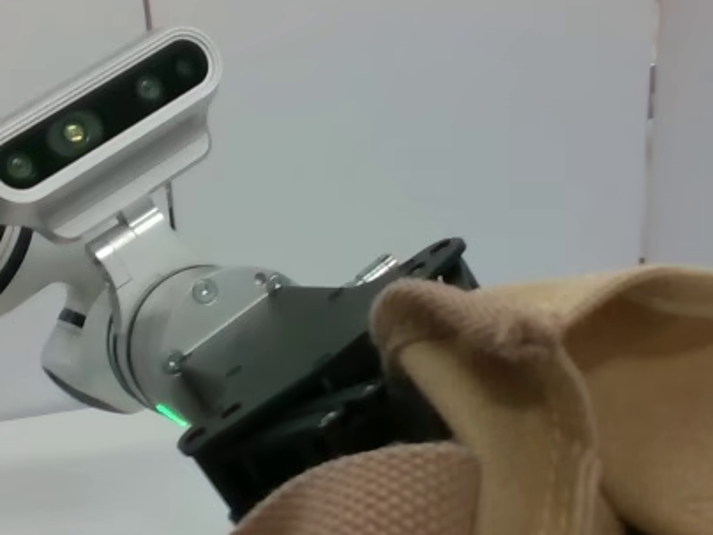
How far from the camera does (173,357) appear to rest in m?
0.250

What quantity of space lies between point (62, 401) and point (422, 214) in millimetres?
312

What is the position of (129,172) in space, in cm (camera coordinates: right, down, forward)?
(-6.1, -2.6, 29.1)

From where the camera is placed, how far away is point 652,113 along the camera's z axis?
2.857ft

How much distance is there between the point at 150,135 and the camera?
0.926 feet

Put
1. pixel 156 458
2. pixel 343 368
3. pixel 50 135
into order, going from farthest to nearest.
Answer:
pixel 156 458 > pixel 50 135 > pixel 343 368

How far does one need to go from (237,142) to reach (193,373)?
568 millimetres

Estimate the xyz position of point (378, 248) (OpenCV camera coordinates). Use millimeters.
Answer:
(18, -16, 853)

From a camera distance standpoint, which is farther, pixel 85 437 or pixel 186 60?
pixel 85 437

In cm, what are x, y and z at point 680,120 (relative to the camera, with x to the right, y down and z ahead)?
(25.2, -11.4, 84.7)

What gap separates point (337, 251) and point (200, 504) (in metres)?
0.249

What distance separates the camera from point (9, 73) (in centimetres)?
73.7

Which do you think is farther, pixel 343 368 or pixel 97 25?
pixel 97 25

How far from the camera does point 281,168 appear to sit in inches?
31.80

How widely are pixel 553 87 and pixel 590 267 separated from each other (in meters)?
0.165

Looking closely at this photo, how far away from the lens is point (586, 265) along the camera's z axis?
912 millimetres

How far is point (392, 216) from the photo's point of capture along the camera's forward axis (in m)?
0.846

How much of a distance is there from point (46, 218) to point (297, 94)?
520mm

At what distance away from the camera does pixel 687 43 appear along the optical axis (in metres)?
0.821

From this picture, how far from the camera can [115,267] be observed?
0.975ft

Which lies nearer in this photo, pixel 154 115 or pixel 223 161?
pixel 154 115

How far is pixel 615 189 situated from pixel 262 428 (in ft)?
2.425

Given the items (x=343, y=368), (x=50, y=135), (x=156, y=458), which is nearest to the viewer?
(x=343, y=368)
